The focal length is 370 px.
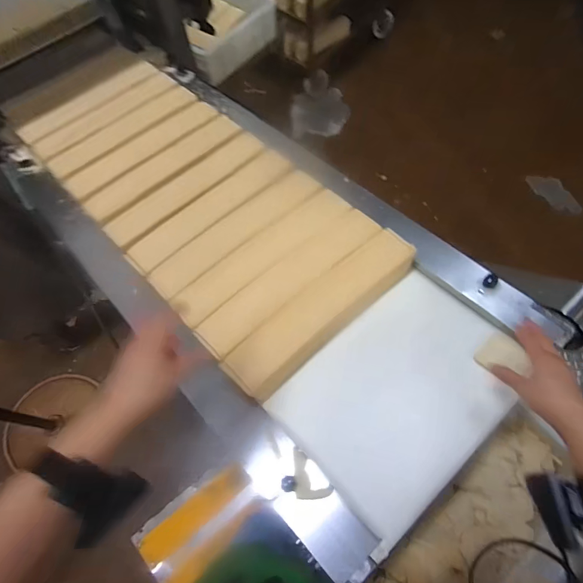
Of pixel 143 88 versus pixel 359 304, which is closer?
pixel 359 304

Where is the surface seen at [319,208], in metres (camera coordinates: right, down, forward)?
(0.055, -0.154, 0.724)

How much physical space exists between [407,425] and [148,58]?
125.8 centimetres

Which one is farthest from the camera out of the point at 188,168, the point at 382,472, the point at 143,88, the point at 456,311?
the point at 143,88

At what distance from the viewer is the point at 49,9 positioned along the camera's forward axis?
98.4cm

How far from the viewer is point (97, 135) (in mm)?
967

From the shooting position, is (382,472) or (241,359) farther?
(241,359)

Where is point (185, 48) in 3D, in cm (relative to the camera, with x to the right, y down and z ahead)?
(-29.5, -68.6, 114.6)

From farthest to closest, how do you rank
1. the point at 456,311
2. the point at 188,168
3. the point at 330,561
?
the point at 188,168 > the point at 456,311 > the point at 330,561

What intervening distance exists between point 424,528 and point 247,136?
1.007 metres

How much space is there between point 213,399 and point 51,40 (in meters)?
1.112

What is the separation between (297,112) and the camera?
2.177m

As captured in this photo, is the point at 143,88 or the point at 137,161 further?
the point at 143,88

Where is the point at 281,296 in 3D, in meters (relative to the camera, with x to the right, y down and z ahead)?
(-0.015, 0.012, 0.654)

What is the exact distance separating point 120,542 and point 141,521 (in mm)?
80

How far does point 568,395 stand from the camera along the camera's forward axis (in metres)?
0.371

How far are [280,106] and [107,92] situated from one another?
1.314m

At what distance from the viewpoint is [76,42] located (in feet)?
3.651

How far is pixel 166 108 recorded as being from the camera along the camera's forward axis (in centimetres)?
97.3

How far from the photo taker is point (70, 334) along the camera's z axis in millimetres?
1762

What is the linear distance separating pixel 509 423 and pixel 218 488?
0.939m

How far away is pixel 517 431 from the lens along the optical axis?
924 millimetres

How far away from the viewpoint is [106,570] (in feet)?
3.642
